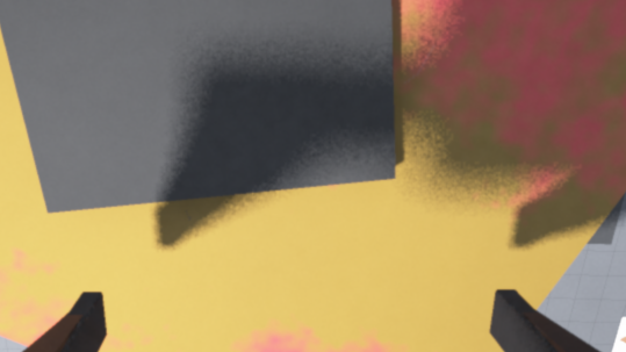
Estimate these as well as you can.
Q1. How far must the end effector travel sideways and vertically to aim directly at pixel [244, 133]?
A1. I'd say 1.5 cm to the left and 4.4 cm up.

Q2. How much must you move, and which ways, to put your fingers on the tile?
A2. Roughly 2.8 cm to the left, 6.5 cm up and 2.6 cm forward.

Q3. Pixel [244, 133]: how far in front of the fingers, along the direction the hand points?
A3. Estimated 2.7 cm.

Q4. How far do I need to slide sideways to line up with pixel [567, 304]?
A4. From here, 9.7 cm to the right.

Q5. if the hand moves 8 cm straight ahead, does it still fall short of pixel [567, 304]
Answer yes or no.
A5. no

